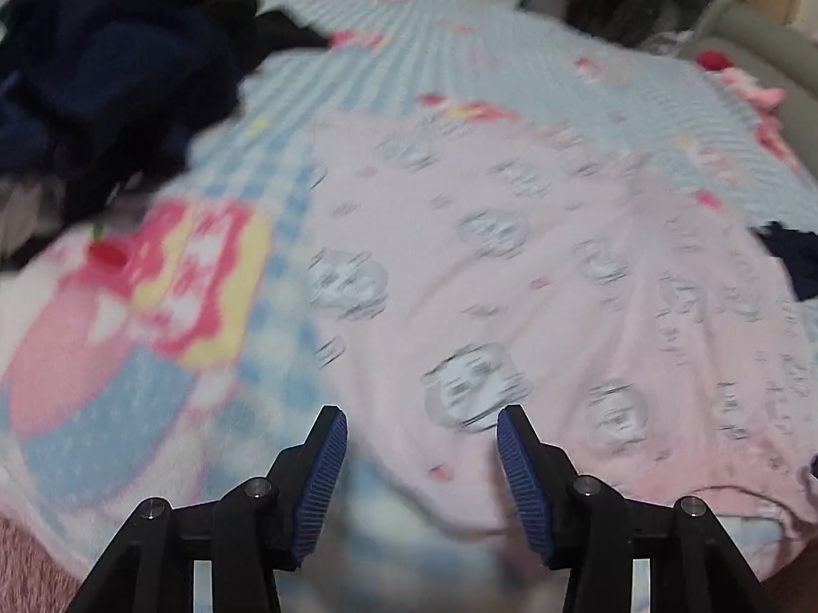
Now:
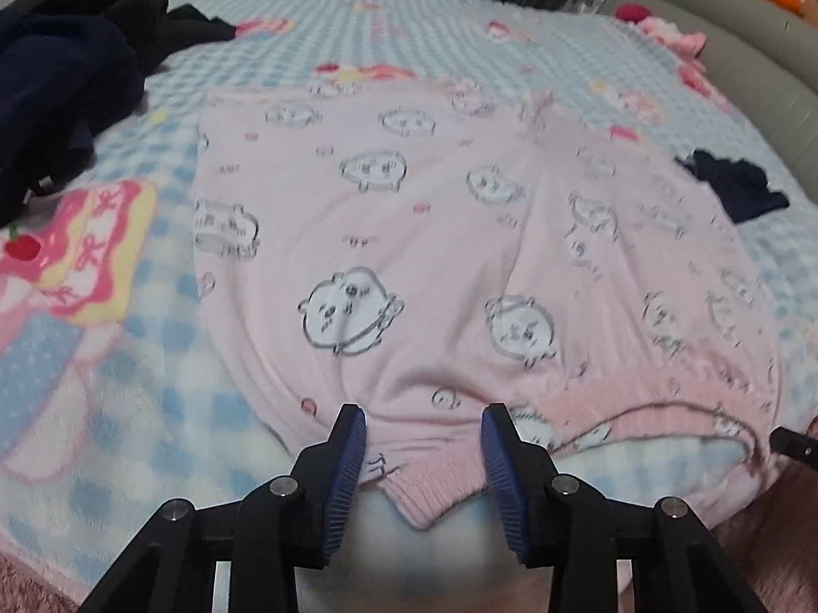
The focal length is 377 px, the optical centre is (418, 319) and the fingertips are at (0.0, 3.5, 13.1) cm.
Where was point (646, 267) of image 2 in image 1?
[722, 354]
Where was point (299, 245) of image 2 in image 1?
[423, 309]
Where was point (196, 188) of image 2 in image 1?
[313, 227]
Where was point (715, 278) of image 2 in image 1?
[778, 365]
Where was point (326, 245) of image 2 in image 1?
[448, 312]
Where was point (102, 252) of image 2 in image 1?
[207, 281]
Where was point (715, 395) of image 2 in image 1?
[763, 480]
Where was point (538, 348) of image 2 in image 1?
[630, 433]
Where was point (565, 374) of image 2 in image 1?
[649, 457]
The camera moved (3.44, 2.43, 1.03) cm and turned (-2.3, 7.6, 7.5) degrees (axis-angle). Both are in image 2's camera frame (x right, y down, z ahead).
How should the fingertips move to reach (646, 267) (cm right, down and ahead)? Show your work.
In image 1: (722, 354)
Lens distortion: too large to triangulate
Depth by eye ≈ 22.2 cm
Right of the camera ≈ 15.6 cm
Down from the camera ≈ -3.6 cm
Offset = (right, down, depth) − fingertips = (15.6, -3.6, 22.2) − (0.0, 3.5, 13.1) = (15.6, -7.1, 9.1) cm
Would closing now pinch that exact spot? no
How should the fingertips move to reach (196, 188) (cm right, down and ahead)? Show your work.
In image 1: (313, 227)
Lens distortion: too large to triangulate
Depth by eye ≈ 17.8 cm
Right of the camera ≈ -12.7 cm
Down from the camera ≈ -7.5 cm
Offset = (right, down, depth) − fingertips = (-12.7, -7.5, 17.8) − (0.0, 3.5, 13.1) = (-12.7, -11.0, 4.7) cm
Would closing now pinch that exact spot? no
